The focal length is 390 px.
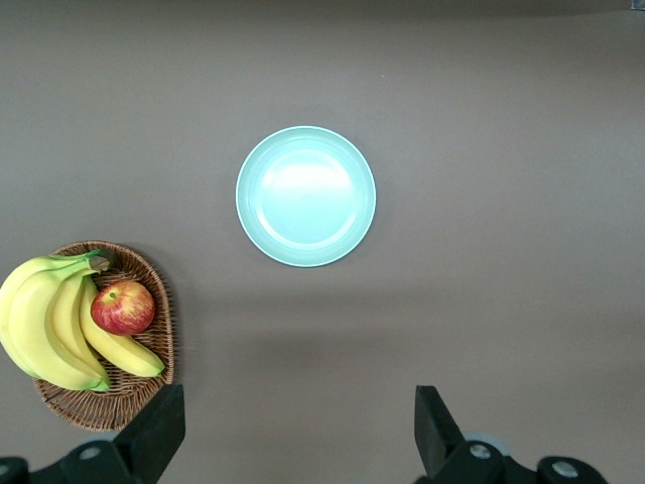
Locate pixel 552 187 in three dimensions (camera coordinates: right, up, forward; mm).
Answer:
(341, 89, 582)

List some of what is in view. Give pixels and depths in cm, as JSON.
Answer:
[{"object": "red apple", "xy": [123, 308], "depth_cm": 51.7}, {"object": "pale mint plate", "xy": [305, 196], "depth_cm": 57.1}, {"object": "wicker basket", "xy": [121, 398], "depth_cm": 58.6}]

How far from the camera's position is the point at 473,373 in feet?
1.97

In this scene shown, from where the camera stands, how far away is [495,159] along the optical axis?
57.8cm

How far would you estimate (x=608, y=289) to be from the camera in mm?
594

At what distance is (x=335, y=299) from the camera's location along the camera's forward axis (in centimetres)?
59.0

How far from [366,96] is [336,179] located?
13.0 centimetres

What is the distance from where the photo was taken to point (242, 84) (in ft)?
1.86

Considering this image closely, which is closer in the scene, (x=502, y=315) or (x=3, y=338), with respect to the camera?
(x=3, y=338)

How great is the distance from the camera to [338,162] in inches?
22.34

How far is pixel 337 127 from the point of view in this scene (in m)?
0.57

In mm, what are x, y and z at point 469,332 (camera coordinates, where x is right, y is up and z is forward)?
(220, -131, 596)

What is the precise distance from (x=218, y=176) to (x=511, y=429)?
23.45 inches

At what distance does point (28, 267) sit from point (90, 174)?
0.539ft

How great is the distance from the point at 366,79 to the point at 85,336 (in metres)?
0.54

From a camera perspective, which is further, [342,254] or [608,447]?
[608,447]

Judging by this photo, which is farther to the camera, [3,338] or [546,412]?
[546,412]

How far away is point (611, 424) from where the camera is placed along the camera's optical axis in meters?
0.61
